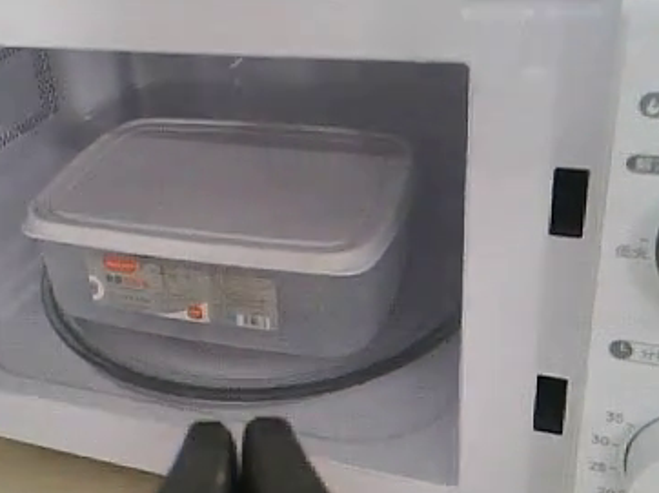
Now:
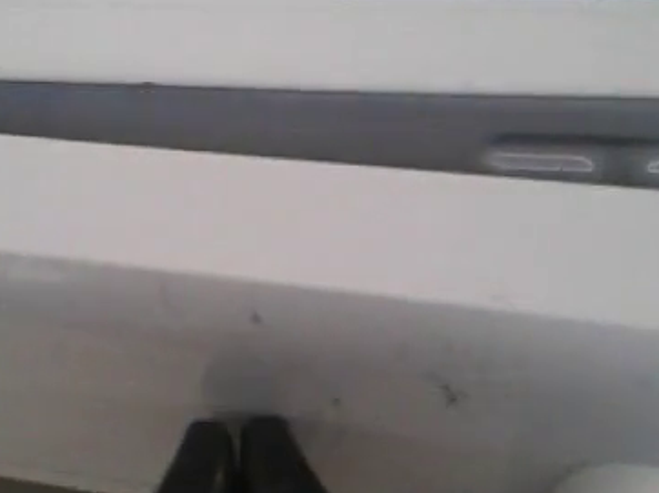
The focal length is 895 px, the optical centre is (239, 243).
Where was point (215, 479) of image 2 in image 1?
on the gripper
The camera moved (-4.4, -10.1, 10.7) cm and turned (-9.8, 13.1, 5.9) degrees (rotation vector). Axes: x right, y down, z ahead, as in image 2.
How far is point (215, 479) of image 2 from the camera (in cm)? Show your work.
Match in image 1: it moves with the camera, so can't triangulate
Estimated depth ≈ 9.8 cm
